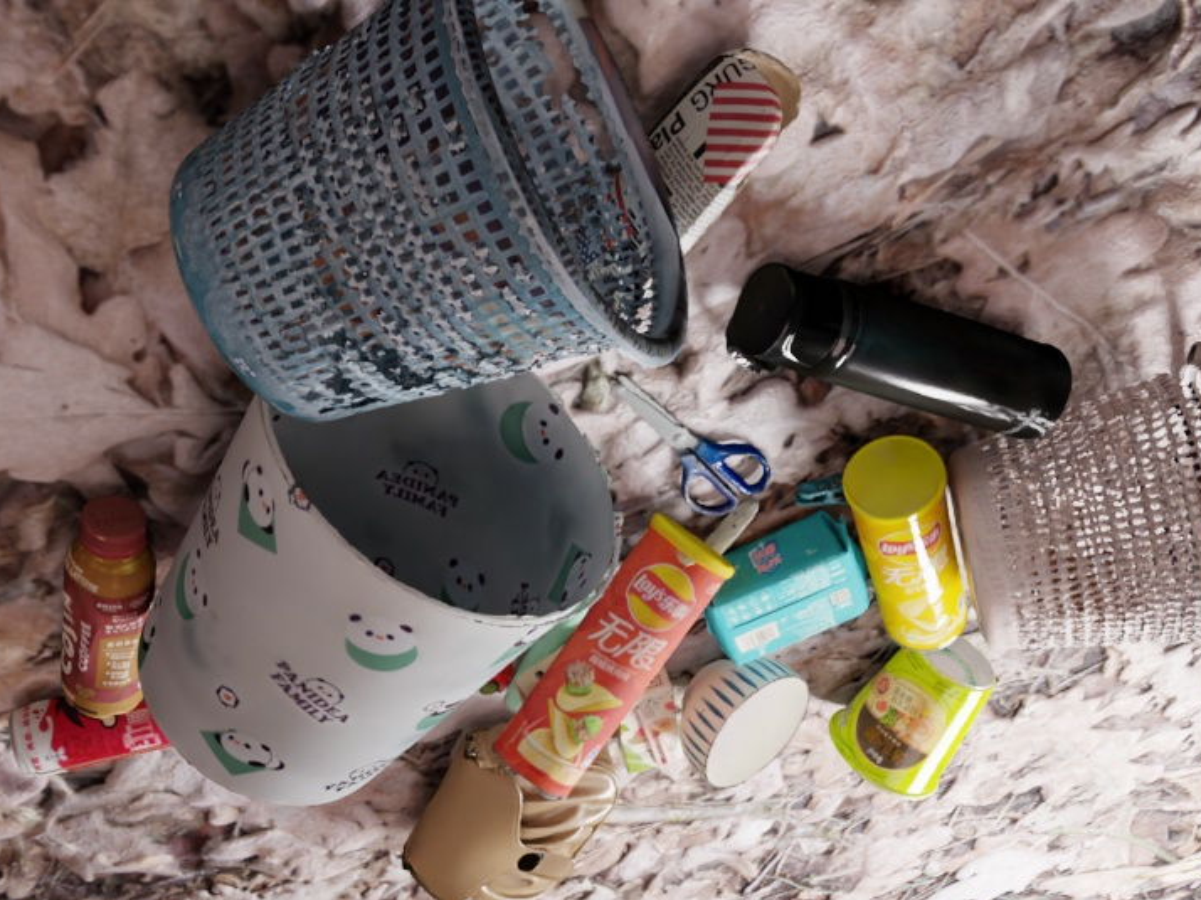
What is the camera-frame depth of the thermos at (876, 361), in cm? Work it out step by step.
Edges: (738, 300), (1070, 392)
True span across the view ≈ 22.8 cm
Span in the image = √((1070 − 738)² + (392 − 300)²) = 345 px
Focal length ≈ 1540 px
Depth = focal length × true span ÷ span in the image = 1540 × 22.8 ÷ 345 = 101.8 cm
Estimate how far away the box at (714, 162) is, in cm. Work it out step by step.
Edges: (794, 74), (673, 220)
True span across the view ≈ 10.5 cm
Span in the image = √((794 − 673)² + (220 − 74)²) = 190 px
Depth = focal length × true span ÷ span in the image = 1540 × 10.5 ÷ 190 = 85.1 cm
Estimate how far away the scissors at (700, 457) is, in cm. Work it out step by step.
Edges: (623, 374), (714, 517)
True span across the view ≈ 11.7 cm
Span in the image = √((714 − 623)² + (517 − 374)²) = 169 px
Depth = focal length × true span ÷ span in the image = 1540 × 11.7 ÷ 169 = 106.6 cm
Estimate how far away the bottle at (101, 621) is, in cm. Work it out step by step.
Edges: (114, 494), (102, 720)
True span across the view ≈ 14.9 cm
Span in the image = √((114 − 102)² + (720 − 494)²) = 226 px
Depth = focal length × true span ÷ span in the image = 1540 × 14.9 ÷ 226 = 101.5 cm
